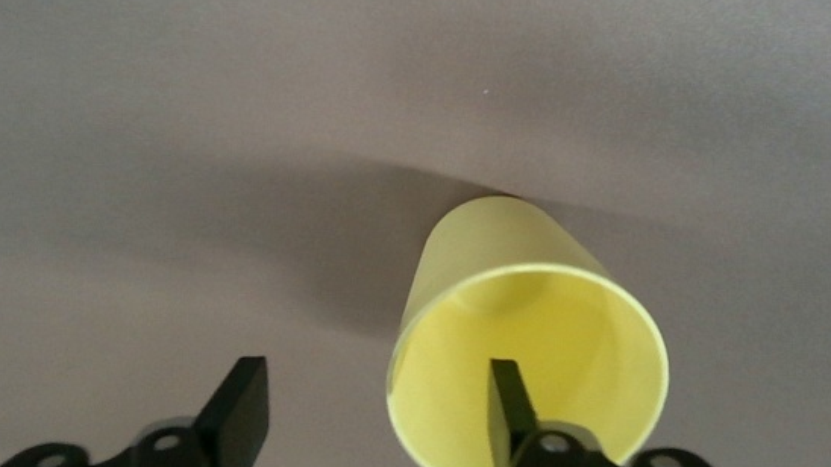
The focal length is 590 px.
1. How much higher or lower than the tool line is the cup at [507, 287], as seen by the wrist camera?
1.5 cm up
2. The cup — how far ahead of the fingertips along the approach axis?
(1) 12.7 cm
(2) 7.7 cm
2
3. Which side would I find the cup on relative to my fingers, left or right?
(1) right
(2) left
1
